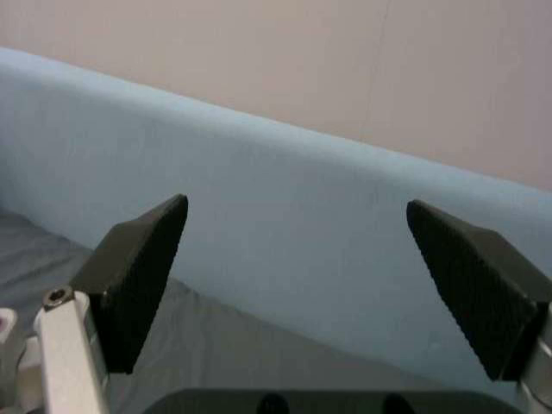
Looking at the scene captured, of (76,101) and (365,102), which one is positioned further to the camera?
(365,102)

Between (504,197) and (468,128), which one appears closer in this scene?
(504,197)

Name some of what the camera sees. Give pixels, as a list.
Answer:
- backrest [285, 224]

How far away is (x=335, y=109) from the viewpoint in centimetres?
71.9

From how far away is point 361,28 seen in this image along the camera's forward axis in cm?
65.5

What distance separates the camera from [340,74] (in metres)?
0.692

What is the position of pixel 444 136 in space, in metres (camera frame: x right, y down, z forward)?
(0.419, -0.131, 0.679)

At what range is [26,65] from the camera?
1.350ft

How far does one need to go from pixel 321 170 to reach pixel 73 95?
356 mm

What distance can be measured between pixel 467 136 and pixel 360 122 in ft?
0.824

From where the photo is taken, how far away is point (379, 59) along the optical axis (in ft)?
2.184

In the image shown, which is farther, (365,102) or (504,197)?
(365,102)

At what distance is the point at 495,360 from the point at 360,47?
2.233 ft

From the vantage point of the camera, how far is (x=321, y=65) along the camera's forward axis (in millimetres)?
702

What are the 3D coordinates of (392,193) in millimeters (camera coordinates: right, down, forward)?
(135, -13, 318)

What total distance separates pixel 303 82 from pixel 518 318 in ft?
2.281

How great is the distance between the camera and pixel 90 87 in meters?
0.387

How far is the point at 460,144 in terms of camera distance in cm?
67.5
